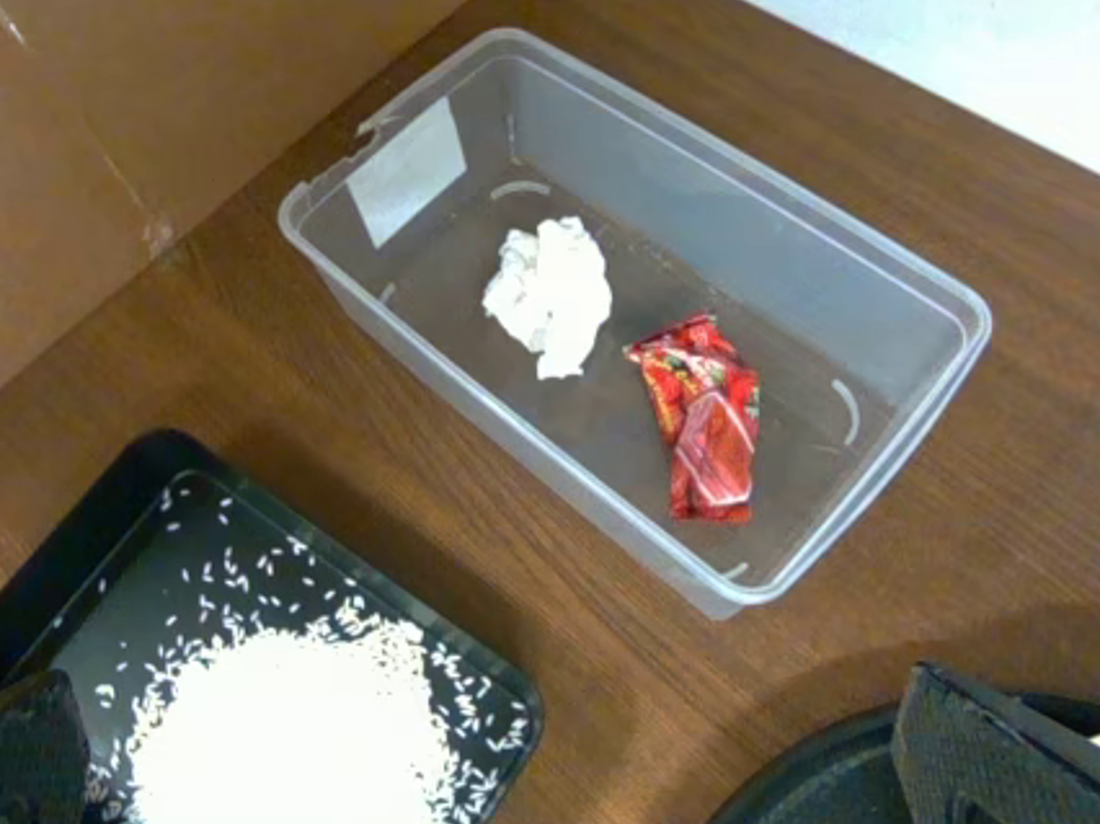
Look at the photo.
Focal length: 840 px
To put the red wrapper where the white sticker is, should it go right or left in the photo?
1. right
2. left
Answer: 2
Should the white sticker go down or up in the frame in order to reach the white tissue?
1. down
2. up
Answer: 1
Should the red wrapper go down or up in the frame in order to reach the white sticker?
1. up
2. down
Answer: 1
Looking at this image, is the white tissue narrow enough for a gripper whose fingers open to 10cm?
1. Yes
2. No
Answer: 1
